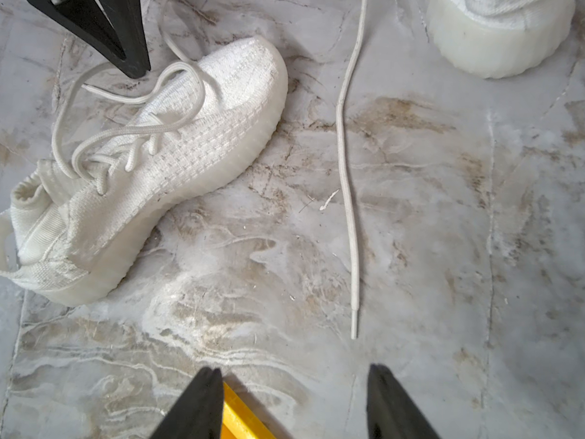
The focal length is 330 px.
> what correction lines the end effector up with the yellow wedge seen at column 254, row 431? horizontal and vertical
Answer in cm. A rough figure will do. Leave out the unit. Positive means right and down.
(-3, 12)
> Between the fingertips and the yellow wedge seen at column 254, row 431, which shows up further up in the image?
the fingertips
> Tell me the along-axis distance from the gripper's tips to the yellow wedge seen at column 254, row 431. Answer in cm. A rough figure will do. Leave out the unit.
6
